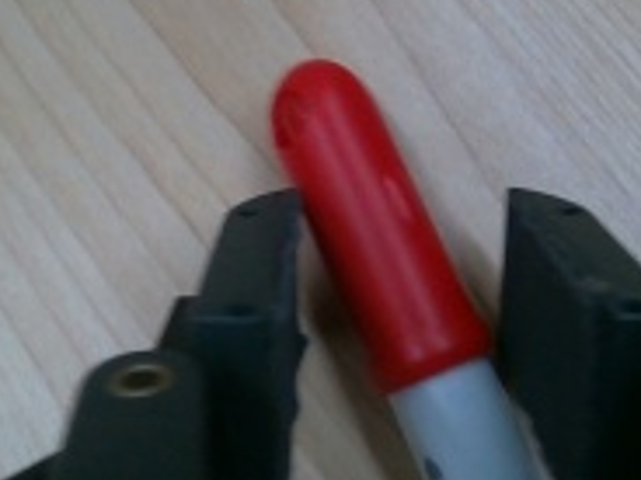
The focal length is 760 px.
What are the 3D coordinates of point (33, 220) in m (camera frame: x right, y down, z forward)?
(-0.044, -0.003, 0.116)

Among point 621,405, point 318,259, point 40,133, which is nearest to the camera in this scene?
point 621,405

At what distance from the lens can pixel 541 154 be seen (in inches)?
4.61

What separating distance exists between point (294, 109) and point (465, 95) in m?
0.037

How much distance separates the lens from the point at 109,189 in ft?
0.384

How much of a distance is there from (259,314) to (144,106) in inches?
2.44

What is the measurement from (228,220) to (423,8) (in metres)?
0.057

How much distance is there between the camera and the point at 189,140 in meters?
0.119

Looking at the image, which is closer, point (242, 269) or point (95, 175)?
point (242, 269)

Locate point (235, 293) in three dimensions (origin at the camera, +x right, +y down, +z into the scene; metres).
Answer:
(-0.008, 0.005, 0.073)

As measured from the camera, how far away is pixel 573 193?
11.6 centimetres

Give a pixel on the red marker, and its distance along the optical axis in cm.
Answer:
(377, 227), 8.8 cm

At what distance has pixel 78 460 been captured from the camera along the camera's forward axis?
59 millimetres

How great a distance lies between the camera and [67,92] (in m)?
0.121

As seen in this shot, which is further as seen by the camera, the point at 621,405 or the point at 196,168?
the point at 196,168

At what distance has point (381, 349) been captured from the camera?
0.087m

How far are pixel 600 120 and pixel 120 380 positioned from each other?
8.6 centimetres

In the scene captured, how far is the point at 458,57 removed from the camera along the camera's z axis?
12.1cm
